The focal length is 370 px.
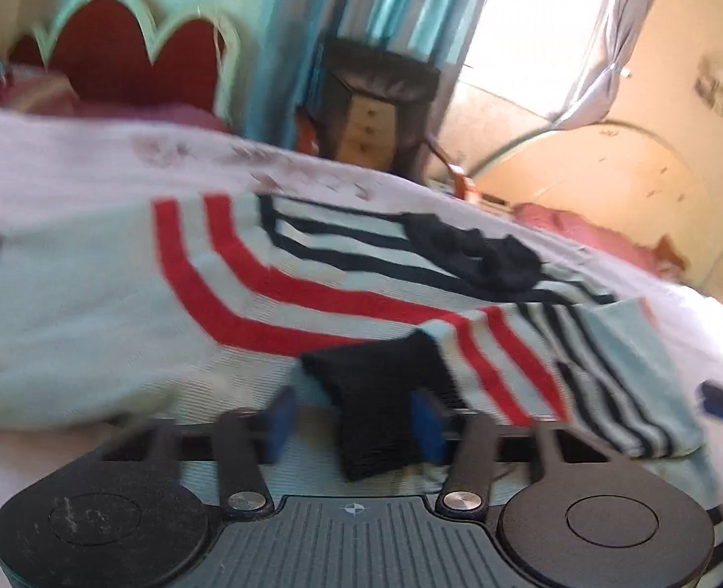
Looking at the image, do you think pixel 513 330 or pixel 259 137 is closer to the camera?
pixel 513 330

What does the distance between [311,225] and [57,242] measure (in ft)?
0.616

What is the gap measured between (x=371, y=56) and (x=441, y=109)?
352mm

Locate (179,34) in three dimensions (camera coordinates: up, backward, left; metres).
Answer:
(1.052, -1.066, 0.718)

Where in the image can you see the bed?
(85, 158)

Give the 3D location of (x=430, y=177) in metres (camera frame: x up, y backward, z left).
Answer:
(0.505, -1.529, -0.299)

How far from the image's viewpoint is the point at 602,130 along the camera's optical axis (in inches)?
53.02

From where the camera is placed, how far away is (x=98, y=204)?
8.80 inches

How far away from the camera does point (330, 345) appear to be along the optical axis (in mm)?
192

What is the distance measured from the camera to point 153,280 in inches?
7.28

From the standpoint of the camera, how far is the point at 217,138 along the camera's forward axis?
1.154 feet

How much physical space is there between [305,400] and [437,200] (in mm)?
290

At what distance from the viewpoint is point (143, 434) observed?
0.262ft

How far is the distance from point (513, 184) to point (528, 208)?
0.132 metres

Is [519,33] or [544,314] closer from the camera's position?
[544,314]

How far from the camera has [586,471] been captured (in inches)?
2.48

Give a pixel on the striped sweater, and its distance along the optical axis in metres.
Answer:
(267, 291), 0.205 metres

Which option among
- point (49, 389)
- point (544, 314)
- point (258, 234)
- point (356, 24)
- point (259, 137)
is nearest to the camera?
point (49, 389)

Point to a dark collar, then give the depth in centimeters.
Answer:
(478, 257), 31.7 centimeters

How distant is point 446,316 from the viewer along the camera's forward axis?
234mm
